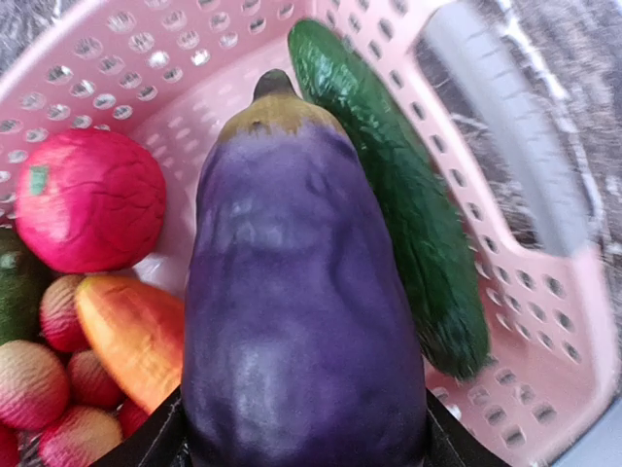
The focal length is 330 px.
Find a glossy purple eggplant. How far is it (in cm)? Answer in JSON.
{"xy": [303, 364], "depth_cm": 6.1}
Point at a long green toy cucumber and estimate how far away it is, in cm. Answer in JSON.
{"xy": [432, 253], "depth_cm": 11.5}
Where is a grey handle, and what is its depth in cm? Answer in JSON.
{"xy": [473, 55], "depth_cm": 7.1}
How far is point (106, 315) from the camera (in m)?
0.113
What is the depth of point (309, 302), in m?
0.066
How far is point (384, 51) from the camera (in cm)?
10.5
